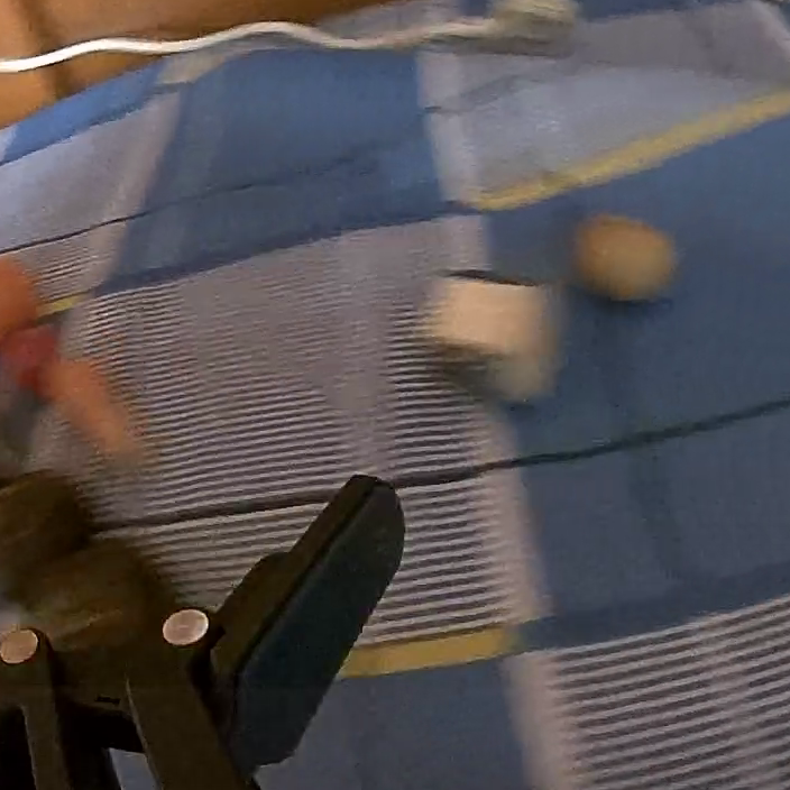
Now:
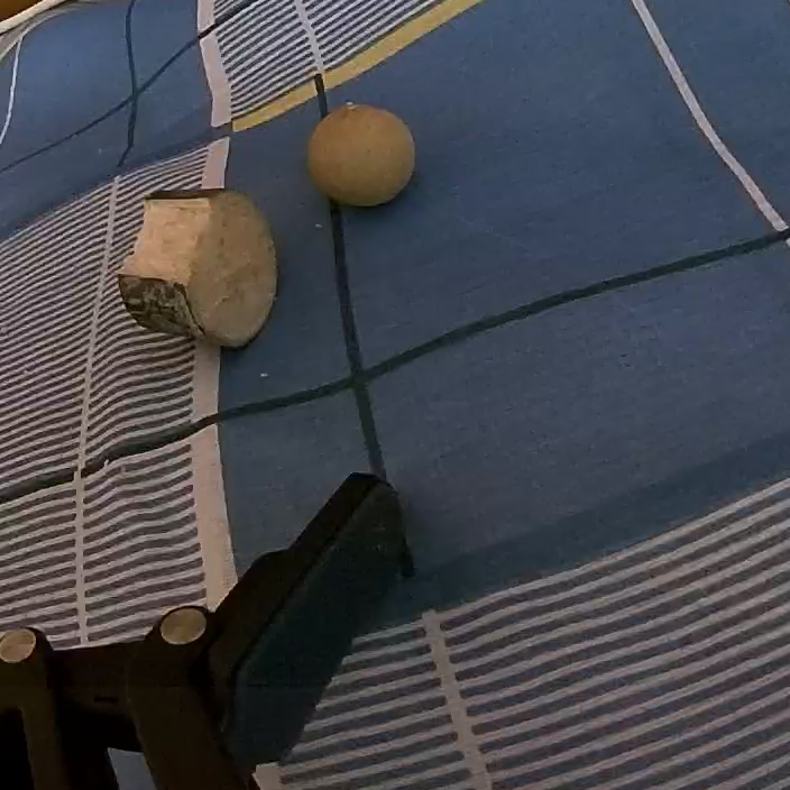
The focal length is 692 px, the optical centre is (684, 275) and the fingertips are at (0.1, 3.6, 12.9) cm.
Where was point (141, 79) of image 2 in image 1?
[362, 137]
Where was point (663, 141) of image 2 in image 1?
out of view
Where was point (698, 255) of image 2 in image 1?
out of view
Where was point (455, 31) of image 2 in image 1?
[689, 161]
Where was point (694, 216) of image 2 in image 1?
out of view
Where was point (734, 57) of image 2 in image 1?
out of view
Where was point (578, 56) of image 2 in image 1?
out of view
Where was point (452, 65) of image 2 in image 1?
[688, 191]
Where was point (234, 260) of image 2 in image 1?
[527, 338]
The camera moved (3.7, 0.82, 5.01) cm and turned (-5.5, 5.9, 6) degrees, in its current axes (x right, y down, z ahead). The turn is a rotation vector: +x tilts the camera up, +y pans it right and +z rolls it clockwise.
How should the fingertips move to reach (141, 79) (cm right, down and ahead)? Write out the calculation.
In image 1: (362, 137)
Lens distortion: too large to triangulate
Depth ~ 19.1 cm
Right of the camera ~ -20.3 cm
Down from the camera ~ -7.3 cm
Offset = (right, down, depth) - fingertips = (-20.3, -7.3, 19.1) - (0.1, 3.6, 12.9) = (-20.4, -10.9, 6.2) cm
Between the fingers? no
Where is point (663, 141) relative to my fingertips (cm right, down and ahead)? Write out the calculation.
In image 1: out of view, so can't triangulate
Depth ~ 17.2 cm
Right of the camera = (x - centre x) * depth / focal length = (663 - 684) * 17.2 / 692 = -0.5 cm
Down from the camera = (y - centre y) * depth / focal length = (141 - 275) * 17.2 / 692 = -3.3 cm
Offset = (right, down, depth) - fingertips = (-0.5, -3.3, 17.2) - (0.1, 3.6, 12.9) = (-0.6, -6.9, 4.3) cm
Between the fingers? no
